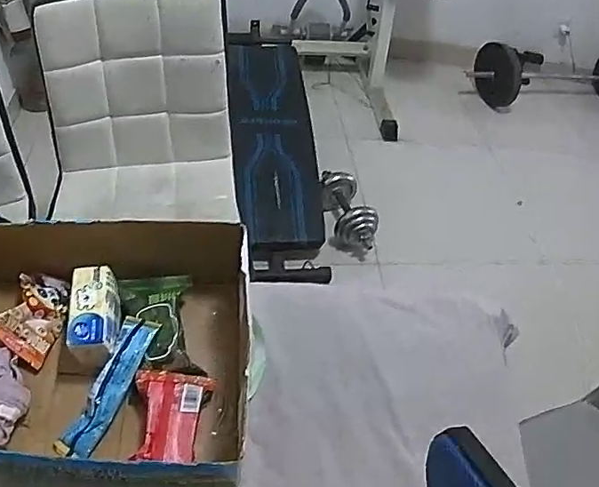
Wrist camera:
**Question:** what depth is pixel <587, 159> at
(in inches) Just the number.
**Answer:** 81.9

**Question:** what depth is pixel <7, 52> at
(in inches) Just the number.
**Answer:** 69.2

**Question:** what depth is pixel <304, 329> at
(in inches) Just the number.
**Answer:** 23.6

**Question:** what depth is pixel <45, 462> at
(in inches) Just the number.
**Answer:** 16.0

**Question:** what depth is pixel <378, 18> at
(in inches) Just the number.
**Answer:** 77.0

